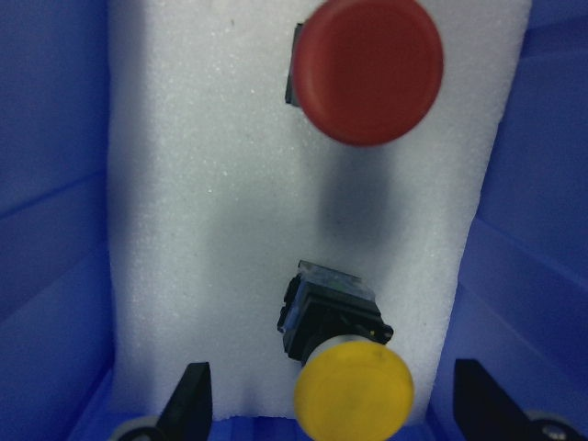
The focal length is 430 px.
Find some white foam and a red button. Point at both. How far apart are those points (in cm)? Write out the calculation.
White foam: pixel (230, 190), depth ≈ 21.1 cm
Red button: pixel (368, 69), depth ≈ 10.5 cm
Gap in the image plane ≈ 5.6 cm
Depth gap = 21.1 − 10.5 = 10.6 cm
Distance = √(gap in the image plane² + depth gap²) = √(5.6² + 10.6²) = 12.0 cm
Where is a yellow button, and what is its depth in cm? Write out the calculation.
Pixel: (354, 392)
Edges: (295, 390), (412, 390)
Span in the image = 412 − 295 = 117 px
Actual span ≈ 4.0 cm
Distance = focal length × actual span / span in the image = 430 × 4.0 / 117 = 14.7 cm
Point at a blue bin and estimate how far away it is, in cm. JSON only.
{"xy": [519, 317], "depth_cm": 17.8}
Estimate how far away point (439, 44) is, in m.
0.106
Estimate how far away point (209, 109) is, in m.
0.199
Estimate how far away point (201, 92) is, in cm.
19.6
